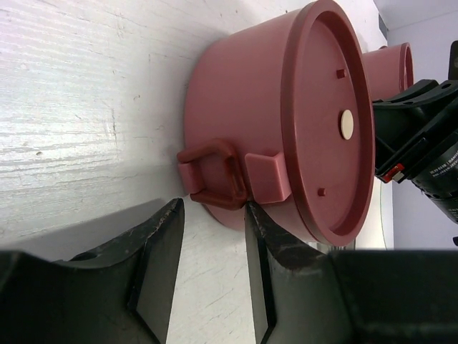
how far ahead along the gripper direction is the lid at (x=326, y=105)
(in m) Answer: About 0.061 meters
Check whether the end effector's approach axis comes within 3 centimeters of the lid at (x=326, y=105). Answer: No
